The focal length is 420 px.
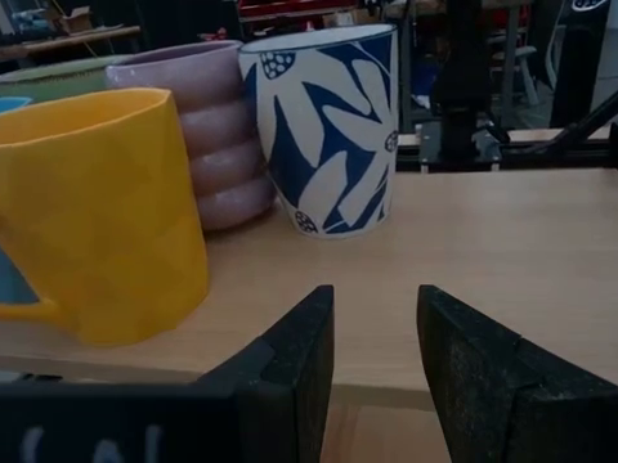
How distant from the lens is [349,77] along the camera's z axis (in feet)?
0.65

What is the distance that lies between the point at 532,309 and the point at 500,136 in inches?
22.76

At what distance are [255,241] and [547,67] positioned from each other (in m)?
2.86

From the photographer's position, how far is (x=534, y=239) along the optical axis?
209 millimetres

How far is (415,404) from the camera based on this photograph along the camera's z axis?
15.0 cm

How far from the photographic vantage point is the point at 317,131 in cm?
21.0

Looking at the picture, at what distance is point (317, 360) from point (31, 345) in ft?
0.61

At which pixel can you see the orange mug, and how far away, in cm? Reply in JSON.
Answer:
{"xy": [85, 211], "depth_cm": 16.2}

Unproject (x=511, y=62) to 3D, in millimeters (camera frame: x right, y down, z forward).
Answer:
(1173, -981, 2316)

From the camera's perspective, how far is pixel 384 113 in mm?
217

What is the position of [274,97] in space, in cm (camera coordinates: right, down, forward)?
(-1.6, -6.6, 20.7)

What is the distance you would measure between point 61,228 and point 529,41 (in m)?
3.00

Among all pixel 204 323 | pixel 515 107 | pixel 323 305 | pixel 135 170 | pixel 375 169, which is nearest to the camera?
pixel 323 305

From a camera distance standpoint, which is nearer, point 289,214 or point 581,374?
point 581,374

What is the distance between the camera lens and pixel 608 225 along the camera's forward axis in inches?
8.37

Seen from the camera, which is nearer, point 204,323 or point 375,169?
point 204,323

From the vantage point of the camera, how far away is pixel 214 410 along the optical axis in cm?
3.5

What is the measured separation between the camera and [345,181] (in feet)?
0.74
